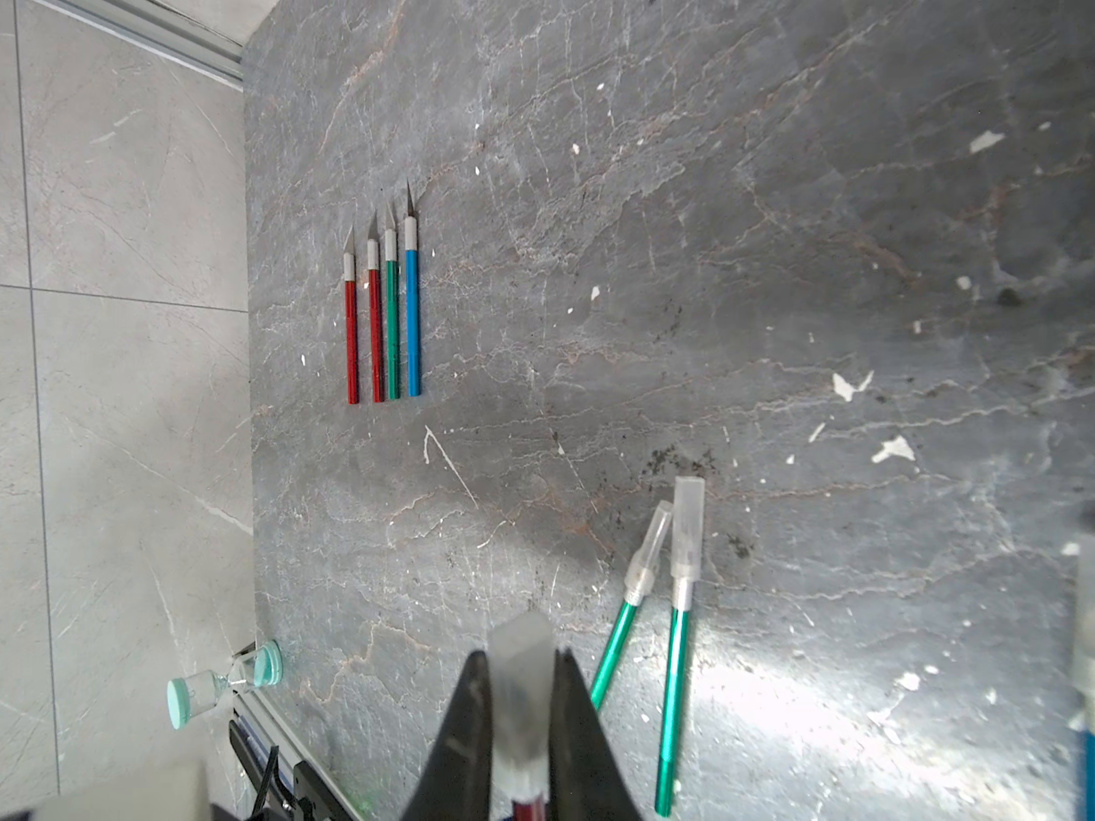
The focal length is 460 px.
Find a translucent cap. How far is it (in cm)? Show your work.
Position in the image: (638, 583)
Edge pixels: (632, 604), (662, 500)
Size in pixels = sqrt((662 - 632)**2 + (604 - 500)**2) = 108 px
Actual size ~ 4.9 cm
Depth = focal length * actual size / size in pixels = 460 * 4.9 / 108 = 20.9 cm
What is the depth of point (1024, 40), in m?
0.13
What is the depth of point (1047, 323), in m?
0.13
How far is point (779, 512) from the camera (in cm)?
17.8
